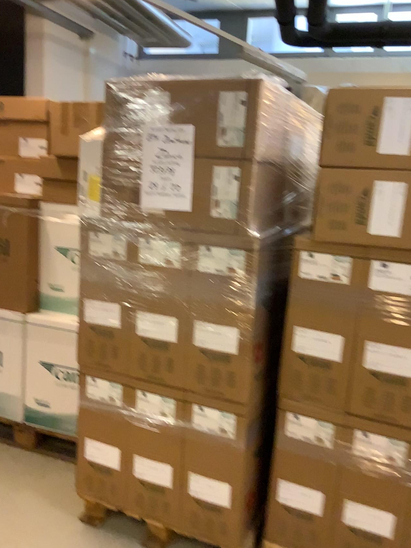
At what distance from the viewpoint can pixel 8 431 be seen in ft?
9.68

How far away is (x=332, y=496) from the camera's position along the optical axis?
1.96 meters

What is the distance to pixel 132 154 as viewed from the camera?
1.91m

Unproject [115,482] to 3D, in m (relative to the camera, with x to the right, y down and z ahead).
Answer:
(-0.39, 0.90, 2.24)

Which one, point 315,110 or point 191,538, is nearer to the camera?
point 315,110

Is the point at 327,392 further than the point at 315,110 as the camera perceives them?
Yes

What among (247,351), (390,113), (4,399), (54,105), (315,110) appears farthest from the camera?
(4,399)

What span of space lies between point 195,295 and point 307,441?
70 centimetres

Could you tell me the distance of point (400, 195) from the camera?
1.68m

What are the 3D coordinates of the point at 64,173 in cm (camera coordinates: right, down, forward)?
(-72, -51, 265)

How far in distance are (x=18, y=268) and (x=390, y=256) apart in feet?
6.38

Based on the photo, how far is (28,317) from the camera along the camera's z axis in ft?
9.09

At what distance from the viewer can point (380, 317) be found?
1.78 m

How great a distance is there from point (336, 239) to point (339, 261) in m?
0.08

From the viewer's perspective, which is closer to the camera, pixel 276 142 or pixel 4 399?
pixel 276 142

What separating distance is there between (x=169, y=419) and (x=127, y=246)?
2.32 feet

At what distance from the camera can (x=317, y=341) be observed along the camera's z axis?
1894 millimetres

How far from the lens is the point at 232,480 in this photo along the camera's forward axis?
201cm

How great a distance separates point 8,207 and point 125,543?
173 centimetres

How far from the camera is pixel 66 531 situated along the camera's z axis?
7.40 ft

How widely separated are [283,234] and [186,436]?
34.8 inches

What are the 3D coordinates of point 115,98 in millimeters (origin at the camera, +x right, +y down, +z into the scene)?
(-332, -650, 1911)

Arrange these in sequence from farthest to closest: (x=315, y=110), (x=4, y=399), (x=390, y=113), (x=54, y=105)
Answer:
(x=4, y=399) > (x=54, y=105) > (x=315, y=110) > (x=390, y=113)
